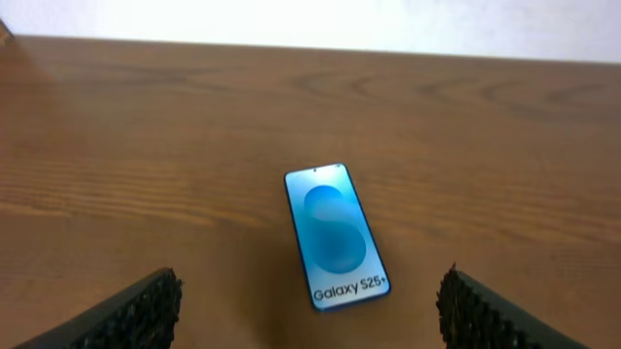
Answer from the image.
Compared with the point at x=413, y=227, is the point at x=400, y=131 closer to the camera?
No.
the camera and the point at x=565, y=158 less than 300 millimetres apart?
No.
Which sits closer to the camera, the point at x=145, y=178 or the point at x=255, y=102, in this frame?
The point at x=145, y=178.
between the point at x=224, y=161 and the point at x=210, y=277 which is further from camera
The point at x=224, y=161.
